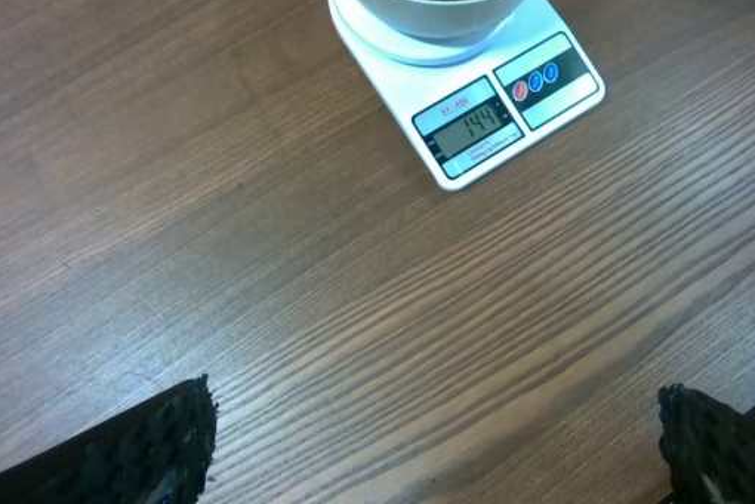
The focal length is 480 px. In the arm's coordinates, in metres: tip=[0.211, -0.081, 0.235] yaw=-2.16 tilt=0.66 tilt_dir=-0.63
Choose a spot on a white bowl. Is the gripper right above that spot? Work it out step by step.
White bowl: pixel (441, 20)
Where the gripper would land: (435, 357)
Gap right in the image ≈ 0.001 m
Gap up in the image ≈ 0.204 m
Image right, in the arm's axes = (cos(yaw), sin(yaw)) = (cos(-2.16), sin(-2.16)) = (-0.556, -0.831)
Image up, in the arm's axes = (-sin(yaw), cos(yaw)) = (0.831, -0.556)
Move = gap right · image right + gap up · image up = 0.001 · (-0.556, -0.831) + 0.204 · (0.831, -0.556) = (0.169, -0.114) m
Target = tip + move = (0.211, -0.081) + (0.169, -0.114) = (0.380, -0.195) m
Length of the move = √(0.169² + (-0.114)²) = 0.204 m
Lined up (within 0.02 m)? 0.204 ≥ 0.02, so no
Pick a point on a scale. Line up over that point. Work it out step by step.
Scale: pixel (484, 89)
Where the gripper would land: (435, 357)
Gap right in the image ≈ 0.034 m
Gap up in the image ≈ 0.192 m
Image right, in the arm's axes = (cos(yaw), sin(yaw)) = (cos(-2.16), sin(-2.16)) = (-0.556, -0.831)
Image up, in the arm's axes = (-sin(yaw), cos(yaw)) = (0.831, -0.556)
Move = gap right · image right + gap up · image up = 0.034 · (-0.556, -0.831) + 0.192 · (0.831, -0.556) = (0.141, -0.135) m
Target = tip + move = (0.211, -0.081) + (0.141, -0.135) = (0.352, -0.216) m
Length of the move = √(0.141² + (-0.135)²) = 0.195 m
Lined up to begin with (within 0.02 m)? 0.195 ≥ 0.02, so no
